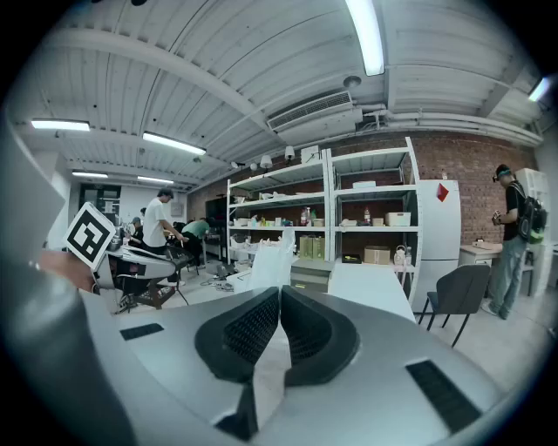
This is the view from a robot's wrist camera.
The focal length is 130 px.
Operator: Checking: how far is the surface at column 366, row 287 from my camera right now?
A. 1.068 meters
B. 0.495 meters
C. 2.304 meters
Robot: B.
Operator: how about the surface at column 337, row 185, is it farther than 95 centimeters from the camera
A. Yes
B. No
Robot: A.
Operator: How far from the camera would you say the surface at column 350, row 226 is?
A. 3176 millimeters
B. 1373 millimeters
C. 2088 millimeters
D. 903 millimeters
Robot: B.
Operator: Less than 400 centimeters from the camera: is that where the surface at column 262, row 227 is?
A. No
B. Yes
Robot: B.
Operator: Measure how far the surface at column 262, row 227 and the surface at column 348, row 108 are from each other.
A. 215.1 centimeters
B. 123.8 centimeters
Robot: A.
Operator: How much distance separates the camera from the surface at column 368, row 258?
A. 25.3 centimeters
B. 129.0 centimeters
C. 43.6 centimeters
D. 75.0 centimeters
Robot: B.
